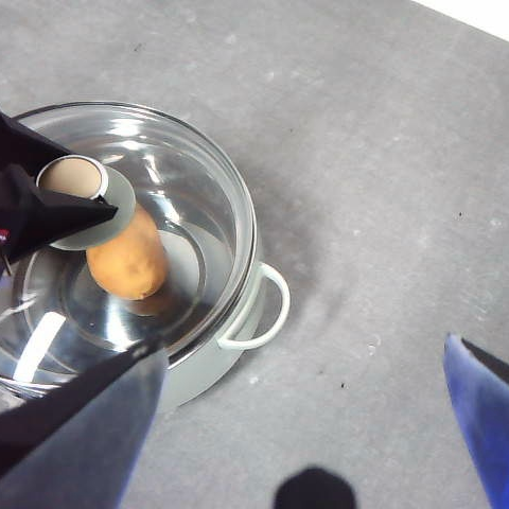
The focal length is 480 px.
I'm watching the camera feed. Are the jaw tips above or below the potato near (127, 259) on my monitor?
The jaw tips appear below the potato near (127, 259) in the picture.

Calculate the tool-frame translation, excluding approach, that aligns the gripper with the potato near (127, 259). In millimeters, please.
Go 147 millimeters left and 75 millimeters down.

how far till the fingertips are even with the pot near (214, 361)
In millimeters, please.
It's 208 millimeters.

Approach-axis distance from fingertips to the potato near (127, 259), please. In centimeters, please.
Estimated 25.0 centimeters.

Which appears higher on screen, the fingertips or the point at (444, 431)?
The fingertips are higher in the frame.

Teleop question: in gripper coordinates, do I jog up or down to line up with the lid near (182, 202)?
Move the gripper down.

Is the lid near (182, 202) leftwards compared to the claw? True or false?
True.

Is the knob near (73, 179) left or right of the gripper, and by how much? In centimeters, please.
Just about 15.5 centimeters left.

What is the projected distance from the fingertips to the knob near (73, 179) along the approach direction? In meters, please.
About 0.201 meters along the axis.

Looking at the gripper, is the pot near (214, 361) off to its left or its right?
I'm going with left.

